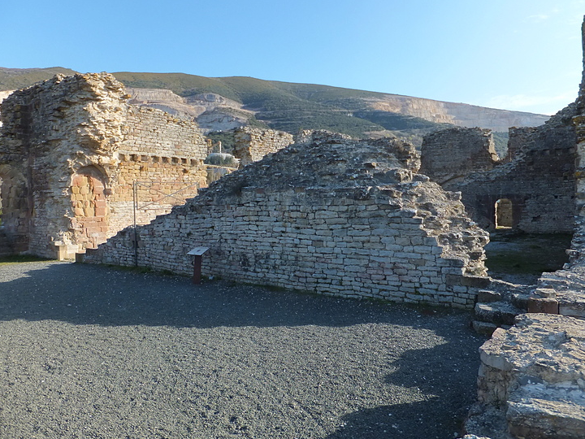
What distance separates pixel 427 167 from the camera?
67.4 ft

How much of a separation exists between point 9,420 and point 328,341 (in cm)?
333

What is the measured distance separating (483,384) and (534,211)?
14077 millimetres

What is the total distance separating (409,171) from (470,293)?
8.79 feet

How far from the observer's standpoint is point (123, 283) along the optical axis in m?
9.08

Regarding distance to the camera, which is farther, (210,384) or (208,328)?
(208,328)

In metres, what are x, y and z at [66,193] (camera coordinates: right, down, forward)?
(-7.65, -0.90, 13.60)

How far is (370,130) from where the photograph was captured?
64647 millimetres

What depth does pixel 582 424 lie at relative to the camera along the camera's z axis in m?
1.98

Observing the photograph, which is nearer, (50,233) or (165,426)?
(165,426)

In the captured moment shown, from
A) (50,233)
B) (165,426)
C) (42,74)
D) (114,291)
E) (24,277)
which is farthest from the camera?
(42,74)

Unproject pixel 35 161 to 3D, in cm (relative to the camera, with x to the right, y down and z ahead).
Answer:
(-949, -215, 1487)

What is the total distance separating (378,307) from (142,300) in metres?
4.37

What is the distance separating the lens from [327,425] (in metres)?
3.29

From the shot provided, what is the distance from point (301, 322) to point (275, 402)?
2303 mm

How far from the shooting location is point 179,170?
1602 centimetres

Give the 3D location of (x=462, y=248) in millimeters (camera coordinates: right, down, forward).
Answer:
(2884, 487, 6633)

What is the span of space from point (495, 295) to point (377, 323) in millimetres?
1735

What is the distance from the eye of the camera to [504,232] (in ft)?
51.0

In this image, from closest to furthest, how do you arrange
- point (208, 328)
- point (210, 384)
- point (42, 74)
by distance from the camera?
point (210, 384) → point (208, 328) → point (42, 74)

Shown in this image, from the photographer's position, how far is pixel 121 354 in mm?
4964

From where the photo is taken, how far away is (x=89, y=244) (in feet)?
45.6

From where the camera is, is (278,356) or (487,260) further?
(487,260)
